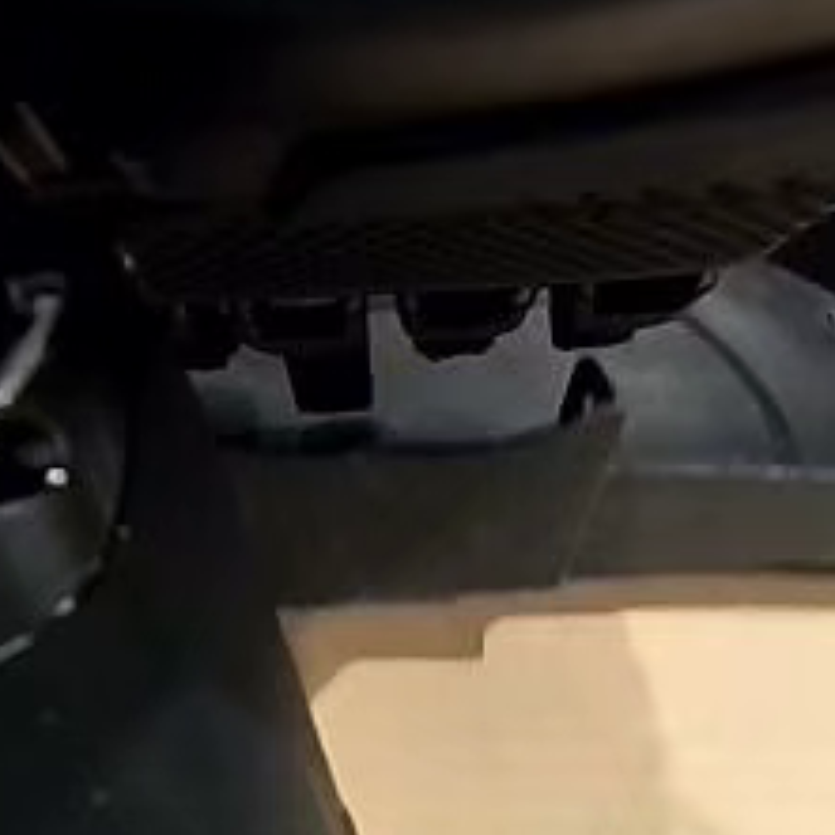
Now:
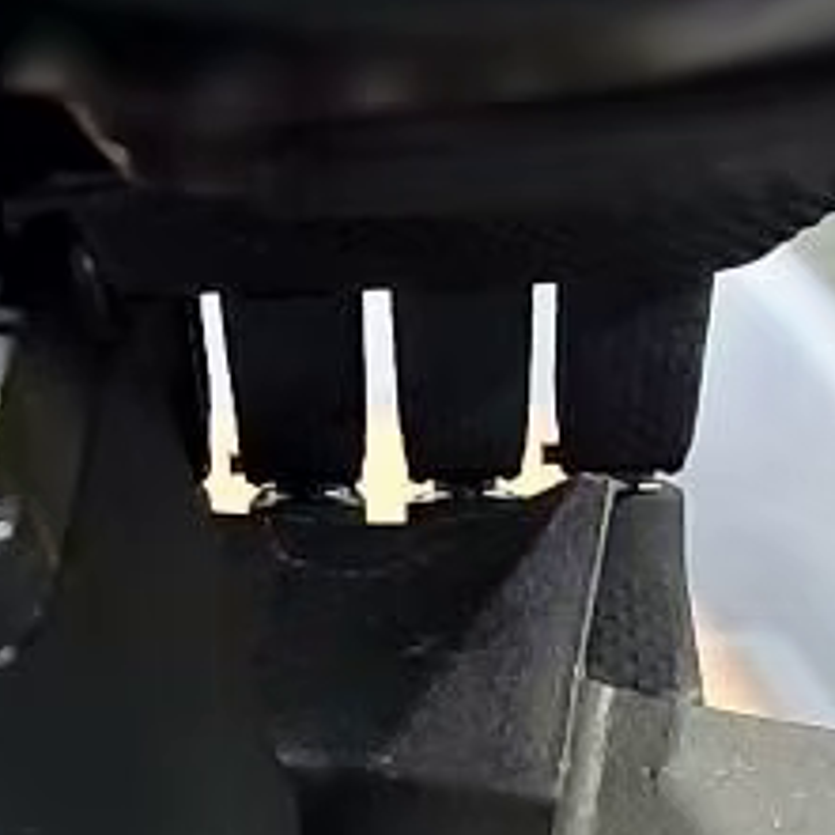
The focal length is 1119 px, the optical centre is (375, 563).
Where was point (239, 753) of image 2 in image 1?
on the gripper
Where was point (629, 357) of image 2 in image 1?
moved
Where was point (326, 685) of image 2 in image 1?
moved
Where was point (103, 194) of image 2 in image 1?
on the gripper
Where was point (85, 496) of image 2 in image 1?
on the gripper
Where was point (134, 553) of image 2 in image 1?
on the gripper
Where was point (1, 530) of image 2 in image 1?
moved
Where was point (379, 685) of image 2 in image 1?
moved
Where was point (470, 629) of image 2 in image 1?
moved
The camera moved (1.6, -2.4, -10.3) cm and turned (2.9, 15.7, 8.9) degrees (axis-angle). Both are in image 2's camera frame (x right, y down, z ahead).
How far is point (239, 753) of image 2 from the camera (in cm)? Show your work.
Match in image 1: it moves with the camera, so can't triangulate
Depth by eye ≈ 7.6 cm
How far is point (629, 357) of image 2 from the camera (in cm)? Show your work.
Match in image 1: it moved, so can't triangulate
Depth by eye ≈ 12.4 cm
